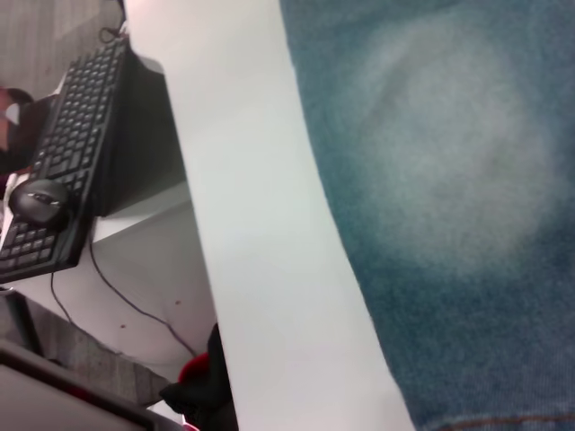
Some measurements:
Camera-to-mouse range? Not visible? Then just say can't see it. -> About 67.4 centimeters.
Find the black keyboard and give the pixel. Not visible? Then just say can't see it. -> (63, 144)
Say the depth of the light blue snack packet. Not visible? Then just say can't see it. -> can't see it
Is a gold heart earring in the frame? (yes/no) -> No.
